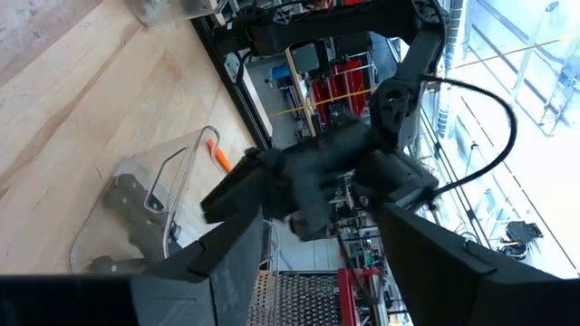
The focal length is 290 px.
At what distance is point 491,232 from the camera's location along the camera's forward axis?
13.233ft

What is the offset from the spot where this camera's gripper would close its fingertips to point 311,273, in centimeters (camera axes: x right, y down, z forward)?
(2.3, 17.0, 39.0)

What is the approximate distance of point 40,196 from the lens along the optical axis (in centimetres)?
23.3

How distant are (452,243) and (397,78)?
1.106 feet

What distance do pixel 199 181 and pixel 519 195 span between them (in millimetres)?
4405

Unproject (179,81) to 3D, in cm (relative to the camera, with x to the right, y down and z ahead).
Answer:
(-18.3, -13.4, 47.4)

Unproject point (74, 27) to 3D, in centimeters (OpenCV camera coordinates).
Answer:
(-22.1, -13.9, 29.3)

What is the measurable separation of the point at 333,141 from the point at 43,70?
0.279m

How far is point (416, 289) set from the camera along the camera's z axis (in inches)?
3.13

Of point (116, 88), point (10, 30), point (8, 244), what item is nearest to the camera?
point (8, 244)

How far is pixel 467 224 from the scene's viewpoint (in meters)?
4.223

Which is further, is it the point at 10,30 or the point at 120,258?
the point at 120,258

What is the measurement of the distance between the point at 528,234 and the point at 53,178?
4.580 meters

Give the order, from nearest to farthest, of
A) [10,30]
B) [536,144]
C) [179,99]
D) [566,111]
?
[10,30]
[179,99]
[566,111]
[536,144]

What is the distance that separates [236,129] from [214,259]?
24.84 inches

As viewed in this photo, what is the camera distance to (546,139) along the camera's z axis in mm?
3266

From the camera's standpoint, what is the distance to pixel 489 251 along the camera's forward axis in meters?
0.067

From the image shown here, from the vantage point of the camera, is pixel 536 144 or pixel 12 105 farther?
pixel 536 144

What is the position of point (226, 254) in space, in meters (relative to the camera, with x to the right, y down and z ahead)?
(-0.015, 0.021, 0.066)

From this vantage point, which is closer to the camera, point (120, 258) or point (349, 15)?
point (120, 258)

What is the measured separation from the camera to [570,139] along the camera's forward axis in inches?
119.21

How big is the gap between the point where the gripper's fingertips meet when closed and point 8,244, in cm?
23.8

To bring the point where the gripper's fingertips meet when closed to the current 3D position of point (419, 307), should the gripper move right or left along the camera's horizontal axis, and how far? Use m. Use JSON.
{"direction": "right", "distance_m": 0.024}

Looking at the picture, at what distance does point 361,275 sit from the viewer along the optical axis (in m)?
0.502

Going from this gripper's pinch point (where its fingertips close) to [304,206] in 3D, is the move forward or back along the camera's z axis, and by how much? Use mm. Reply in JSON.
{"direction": "forward", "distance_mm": 140}

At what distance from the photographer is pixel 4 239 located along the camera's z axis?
0.205 metres

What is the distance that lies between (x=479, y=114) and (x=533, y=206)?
55.32 inches
